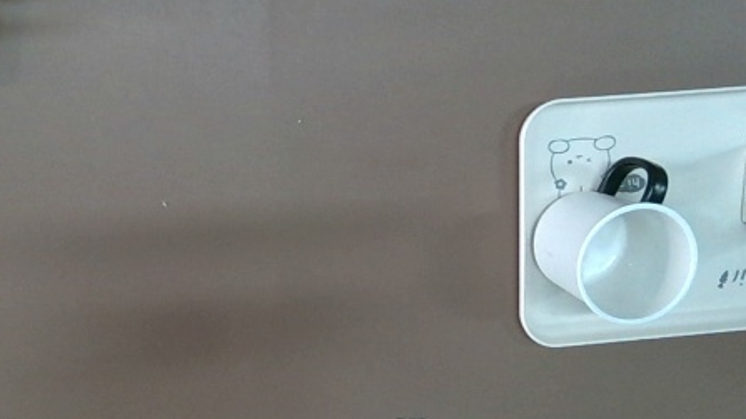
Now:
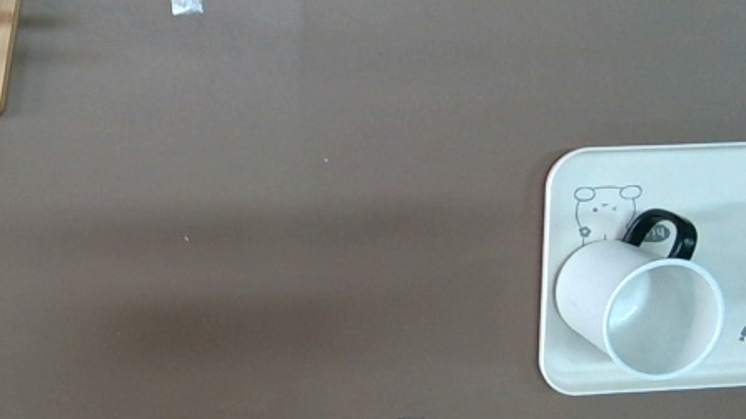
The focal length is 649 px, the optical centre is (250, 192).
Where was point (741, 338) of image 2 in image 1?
[720, 284]
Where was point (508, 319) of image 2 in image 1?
[487, 274]
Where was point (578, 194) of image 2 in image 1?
[552, 147]
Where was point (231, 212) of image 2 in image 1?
[207, 177]
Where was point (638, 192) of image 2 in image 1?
[612, 143]
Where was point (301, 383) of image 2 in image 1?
[284, 344]
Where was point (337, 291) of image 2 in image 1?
[316, 251]
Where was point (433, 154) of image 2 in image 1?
[405, 112]
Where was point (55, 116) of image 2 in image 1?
[29, 86]
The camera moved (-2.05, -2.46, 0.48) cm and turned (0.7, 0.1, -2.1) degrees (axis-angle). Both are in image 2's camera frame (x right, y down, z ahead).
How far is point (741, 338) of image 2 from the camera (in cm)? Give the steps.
Same point in image 1: (720, 284)
Lens distortion: small
With the camera's turn undone = (720, 284) rotated by (-0.7, -0.1, 2.1) degrees = (715, 309)
Disparity in y = 309 - 338 = -29 px
Pixels from centre = 309 - 192 = 117 px
Depth = (focal length × move down - pixels from centre × move ahead) / disparity = (649 × (-2.46) - 117 × 0.48) / (-29) = (-1596.54 - 56.16) / (-29) = -1652.7 / (-29) = 57.0 cm
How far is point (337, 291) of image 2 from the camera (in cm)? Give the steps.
Same point in image 1: (316, 251)
Lens distortion: small
With the camera's turn undone = (316, 251) rotated by (-0.7, -0.1, 2.1) degrees = (313, 261)
Disparity in y = 261 - 291 = -30 px
Pixels from centre = 261 - 192 = 69 px
Depth = (focal length × move down - pixels from centre × move ahead) / disparity = (649 × (-2.46) - 69 × 0.48) / (-30) = (-1596.54 - 33.12) / (-30) = -1629.66 / (-30) = 54.3 cm
